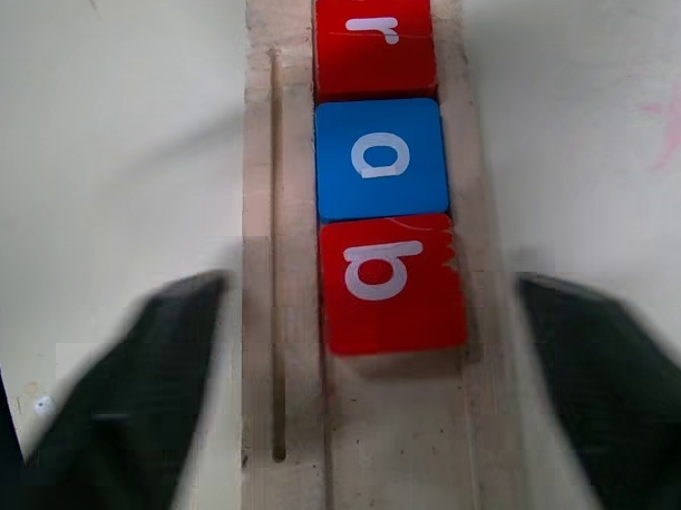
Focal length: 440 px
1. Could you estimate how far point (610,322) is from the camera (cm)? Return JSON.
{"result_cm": 7.4}
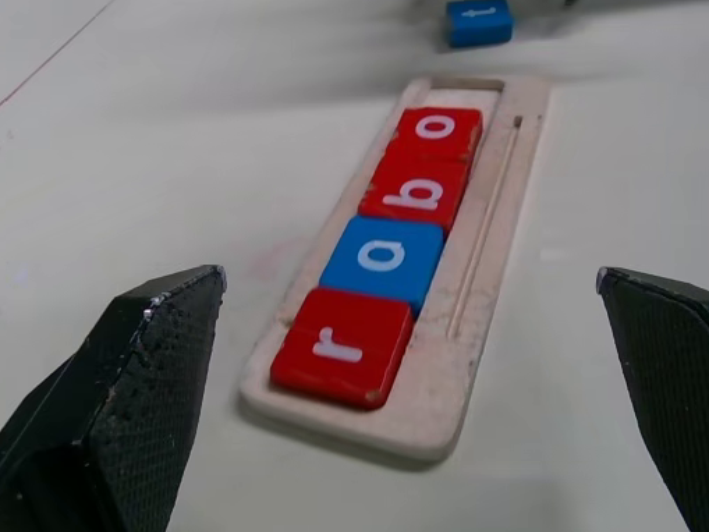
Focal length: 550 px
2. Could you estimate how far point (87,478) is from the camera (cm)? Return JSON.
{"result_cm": 6.1}
